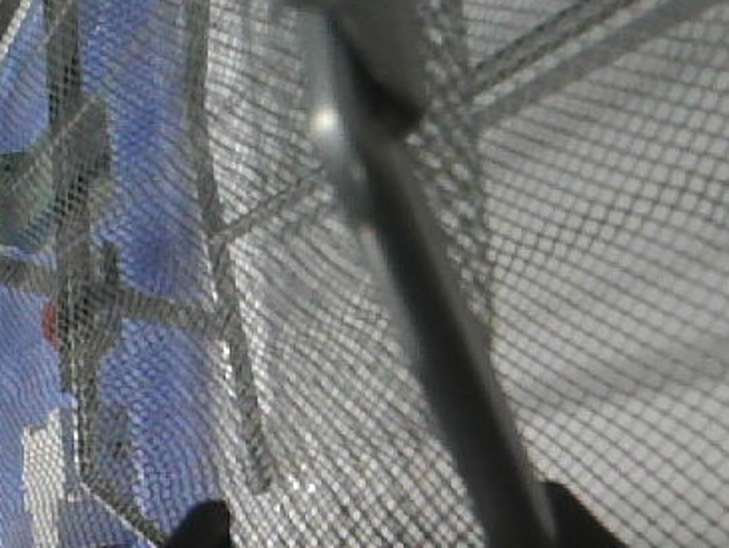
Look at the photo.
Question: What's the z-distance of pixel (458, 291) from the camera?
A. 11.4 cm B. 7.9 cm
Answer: B

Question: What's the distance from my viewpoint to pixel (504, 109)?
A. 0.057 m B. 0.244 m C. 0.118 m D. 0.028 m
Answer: B

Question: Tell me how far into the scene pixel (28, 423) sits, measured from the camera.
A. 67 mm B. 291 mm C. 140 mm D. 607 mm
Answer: B

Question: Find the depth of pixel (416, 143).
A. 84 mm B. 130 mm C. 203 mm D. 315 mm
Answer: A

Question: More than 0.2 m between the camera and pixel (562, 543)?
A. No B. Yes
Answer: A

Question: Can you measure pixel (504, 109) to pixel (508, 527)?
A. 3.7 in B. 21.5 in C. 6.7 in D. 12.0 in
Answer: C

